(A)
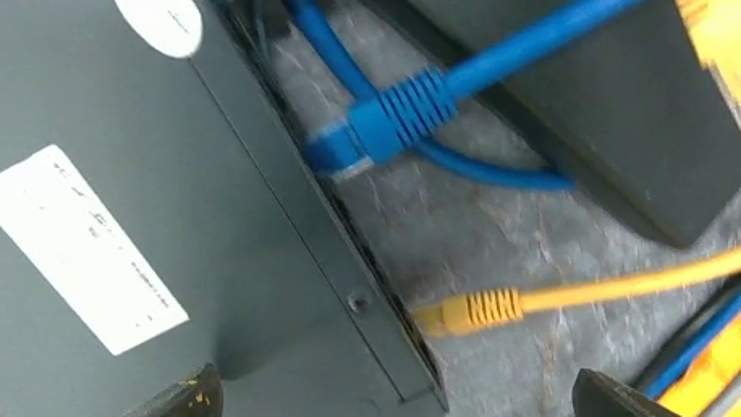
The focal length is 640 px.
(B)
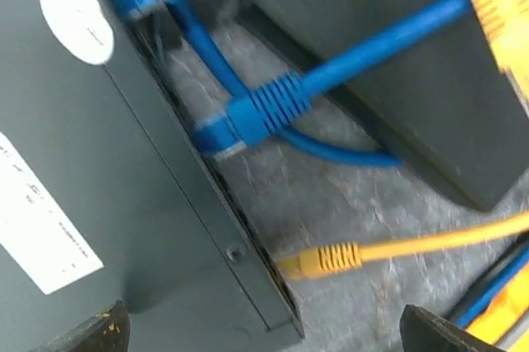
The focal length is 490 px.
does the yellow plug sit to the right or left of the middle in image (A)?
Right
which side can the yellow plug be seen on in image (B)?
Right
